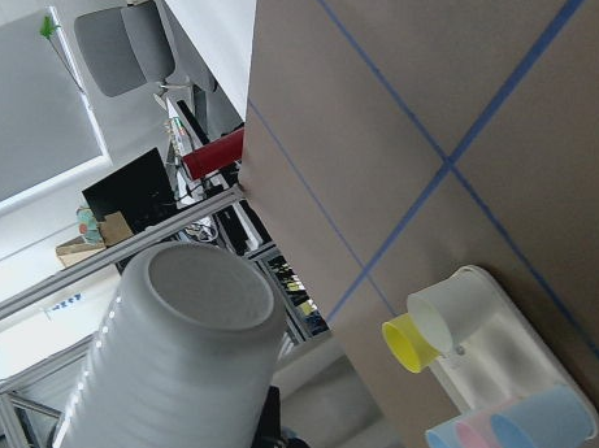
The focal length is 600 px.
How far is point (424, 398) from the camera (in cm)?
105.7
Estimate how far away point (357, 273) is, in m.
1.071
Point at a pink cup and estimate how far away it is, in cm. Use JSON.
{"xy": [473, 429], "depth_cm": 71.7}
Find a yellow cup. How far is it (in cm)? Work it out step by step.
Pixel: (412, 351)
Endpoints: (390, 321), (425, 365)
Size in pixels = sqrt((425 - 390)^2 + (365 - 321)^2) = 56 px
Actual size: about 7.0 cm
Distance = focal length * actual size / size in pixels = 600 * 7.0 / 56 = 75.0 cm
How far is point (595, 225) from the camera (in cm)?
51.2
